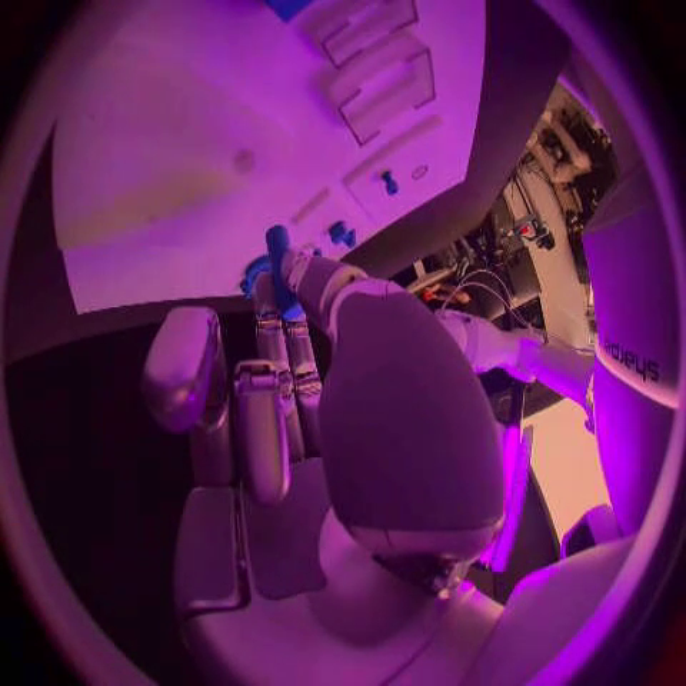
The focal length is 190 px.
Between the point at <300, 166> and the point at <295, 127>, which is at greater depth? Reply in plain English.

Ranking the point at <300, 166> and the point at <295, 127> by depth, the farther comes out as the point at <300, 166>.

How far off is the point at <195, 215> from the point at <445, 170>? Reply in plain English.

The distance separating the point at <445, 170> and the point at <195, 215> is roughly 29.6 cm.

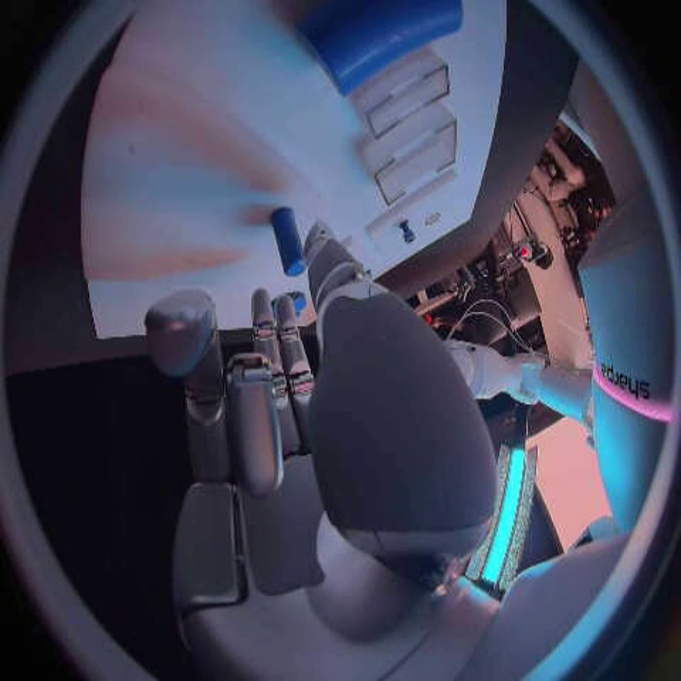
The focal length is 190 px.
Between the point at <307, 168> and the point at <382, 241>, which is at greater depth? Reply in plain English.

Ranking the point at <307, 168> and the point at <382, 241> by depth, the farther comes out as the point at <382, 241>.

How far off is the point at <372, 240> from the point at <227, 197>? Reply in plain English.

The distance separating the point at <227, 197> and the point at <372, 240> is roughly 16.6 cm.

